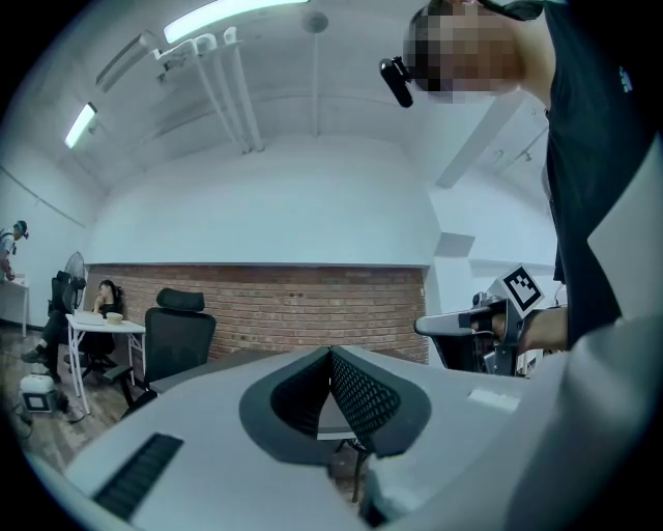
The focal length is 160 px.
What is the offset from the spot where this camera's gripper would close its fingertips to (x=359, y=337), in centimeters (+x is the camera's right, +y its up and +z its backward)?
(22.0, -48.6, -104.5)

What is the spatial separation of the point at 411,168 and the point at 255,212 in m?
1.755

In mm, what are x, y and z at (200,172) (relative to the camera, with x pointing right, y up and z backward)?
(-1604, 1181, -1434)

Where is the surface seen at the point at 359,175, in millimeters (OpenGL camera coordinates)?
(295, 929, -1435)

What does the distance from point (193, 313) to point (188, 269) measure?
632 mm

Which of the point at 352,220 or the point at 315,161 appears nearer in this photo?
the point at 352,220

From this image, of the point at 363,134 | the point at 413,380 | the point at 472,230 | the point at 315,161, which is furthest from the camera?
the point at 363,134

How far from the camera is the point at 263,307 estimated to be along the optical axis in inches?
46.91

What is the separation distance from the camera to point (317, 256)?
1.177m

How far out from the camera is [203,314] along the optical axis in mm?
952

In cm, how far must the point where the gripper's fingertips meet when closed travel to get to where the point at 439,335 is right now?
16.0

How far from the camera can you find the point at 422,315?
1.215m

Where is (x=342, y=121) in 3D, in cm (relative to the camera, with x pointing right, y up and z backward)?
(14.3, 176.8, -149.3)

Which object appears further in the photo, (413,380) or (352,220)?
(352,220)

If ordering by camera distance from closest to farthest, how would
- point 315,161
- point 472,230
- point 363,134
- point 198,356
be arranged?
point 198,356 < point 472,230 < point 315,161 < point 363,134

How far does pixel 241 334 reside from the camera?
1121 millimetres

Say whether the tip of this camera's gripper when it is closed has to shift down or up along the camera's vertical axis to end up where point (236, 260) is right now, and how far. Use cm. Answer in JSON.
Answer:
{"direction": "up", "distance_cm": 11.2}

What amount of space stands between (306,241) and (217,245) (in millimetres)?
786

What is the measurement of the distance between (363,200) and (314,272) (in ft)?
2.531

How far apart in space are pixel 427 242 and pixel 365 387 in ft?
4.737

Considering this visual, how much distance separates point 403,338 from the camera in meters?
1.158

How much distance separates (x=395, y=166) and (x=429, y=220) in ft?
2.698

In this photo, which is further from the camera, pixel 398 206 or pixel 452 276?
pixel 398 206

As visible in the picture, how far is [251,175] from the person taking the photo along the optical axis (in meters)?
1.403

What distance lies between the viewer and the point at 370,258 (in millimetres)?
1186

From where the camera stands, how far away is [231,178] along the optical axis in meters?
1.392

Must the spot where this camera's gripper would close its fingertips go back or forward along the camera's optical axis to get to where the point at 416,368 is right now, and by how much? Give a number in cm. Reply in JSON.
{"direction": "back", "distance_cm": 4.3}
